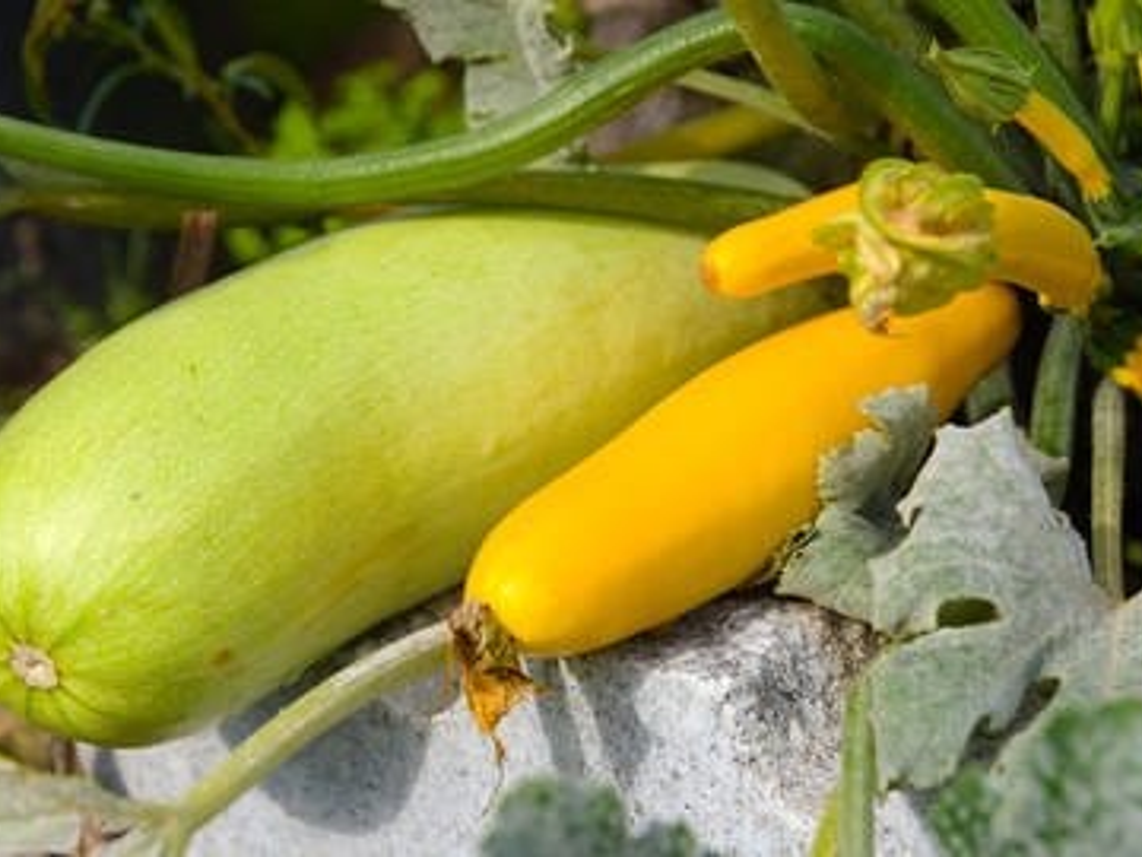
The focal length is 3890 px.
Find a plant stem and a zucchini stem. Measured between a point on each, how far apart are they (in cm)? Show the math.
Plant stem: pixel (312, 722), depth ≈ 117.6 cm
Zucchini stem: pixel (1108, 487), depth ≈ 121.1 cm
Offset in the image plane ≈ 25.5 cm
Depth offset = 121.1 - 117.6 = 3.5 cm
Straight-line distance = sqrt(offset in the image plane^2 + depth offset^2) = sqrt(25.5^2 + 3.5^2) = 25.7 cm
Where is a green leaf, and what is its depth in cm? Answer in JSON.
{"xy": [972, 598], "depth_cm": 109.2}
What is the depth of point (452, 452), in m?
1.224
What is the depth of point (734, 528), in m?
1.187
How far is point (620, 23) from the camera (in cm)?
156.4
